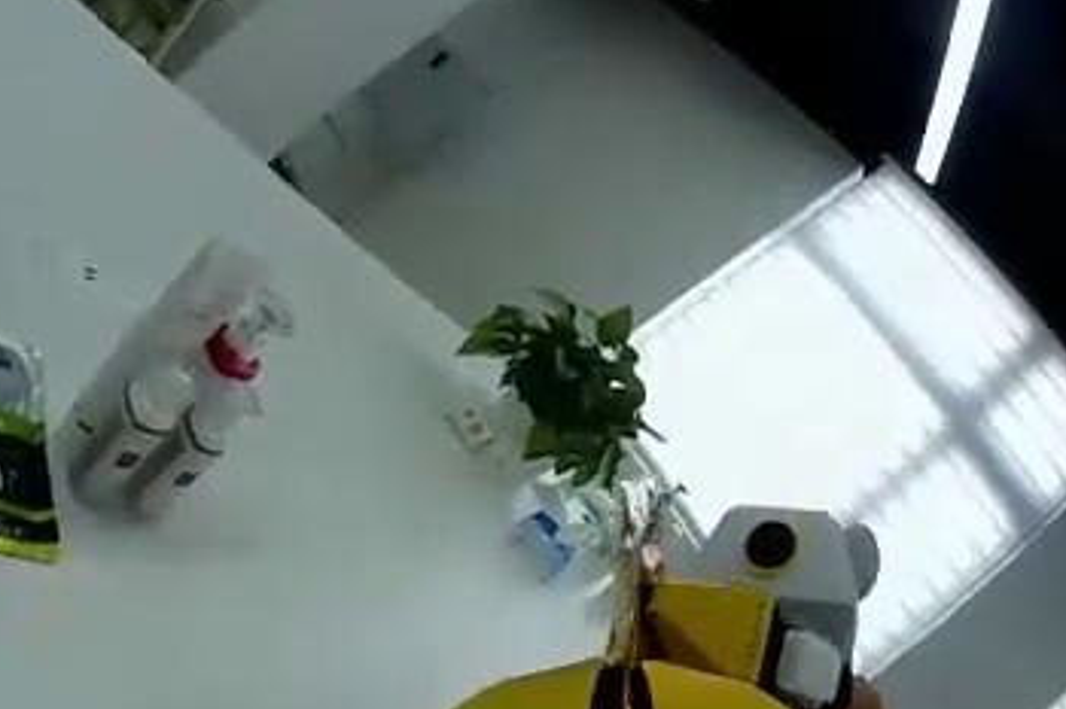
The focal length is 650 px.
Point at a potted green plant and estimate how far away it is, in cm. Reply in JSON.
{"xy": [568, 357], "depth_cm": 110.9}
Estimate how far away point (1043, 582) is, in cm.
210.1
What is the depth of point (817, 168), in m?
2.759
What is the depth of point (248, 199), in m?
0.838
